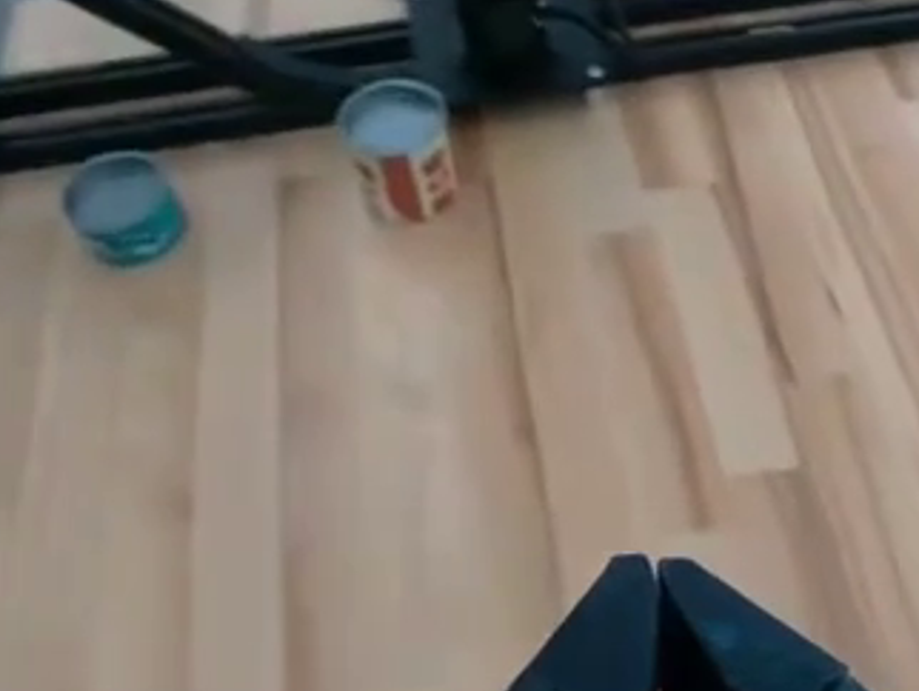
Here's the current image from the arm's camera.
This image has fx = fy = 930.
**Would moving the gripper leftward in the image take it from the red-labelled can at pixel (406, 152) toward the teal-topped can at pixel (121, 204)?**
yes

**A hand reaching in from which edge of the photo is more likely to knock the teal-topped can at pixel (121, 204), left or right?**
left

